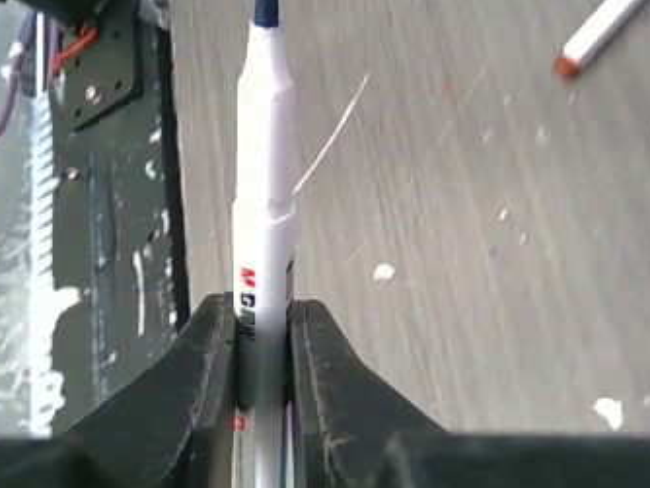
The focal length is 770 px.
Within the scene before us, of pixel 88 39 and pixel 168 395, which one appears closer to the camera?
pixel 168 395

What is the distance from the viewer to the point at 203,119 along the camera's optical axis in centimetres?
42.6

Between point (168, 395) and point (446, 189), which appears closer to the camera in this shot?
point (168, 395)

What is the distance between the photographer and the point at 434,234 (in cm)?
32.0

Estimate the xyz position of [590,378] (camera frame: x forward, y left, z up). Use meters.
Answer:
(0.270, -0.091, -0.046)

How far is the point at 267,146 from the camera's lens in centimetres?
12.5

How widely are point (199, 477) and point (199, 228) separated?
33.4 centimetres

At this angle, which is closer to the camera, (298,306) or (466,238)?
(298,306)

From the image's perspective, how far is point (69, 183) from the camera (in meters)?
0.487

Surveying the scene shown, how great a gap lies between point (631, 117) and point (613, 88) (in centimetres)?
1.4

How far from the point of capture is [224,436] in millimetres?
109

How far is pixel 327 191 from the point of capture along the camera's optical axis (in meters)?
0.360

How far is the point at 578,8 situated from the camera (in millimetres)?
305

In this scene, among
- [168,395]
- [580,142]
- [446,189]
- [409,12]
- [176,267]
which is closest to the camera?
[168,395]

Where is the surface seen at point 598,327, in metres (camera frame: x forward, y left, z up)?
(0.273, -0.095, -0.029)

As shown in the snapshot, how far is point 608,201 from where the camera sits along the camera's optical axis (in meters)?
0.280

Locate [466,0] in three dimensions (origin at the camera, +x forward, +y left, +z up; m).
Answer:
(0.338, -0.062, 0.107)

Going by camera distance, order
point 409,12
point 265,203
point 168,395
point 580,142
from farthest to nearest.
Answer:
point 409,12 → point 580,142 → point 265,203 → point 168,395

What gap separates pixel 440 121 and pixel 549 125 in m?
0.049

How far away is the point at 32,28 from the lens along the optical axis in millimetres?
563

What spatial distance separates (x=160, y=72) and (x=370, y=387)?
0.397 m

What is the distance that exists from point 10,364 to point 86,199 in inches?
4.63

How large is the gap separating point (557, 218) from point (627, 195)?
0.026 metres
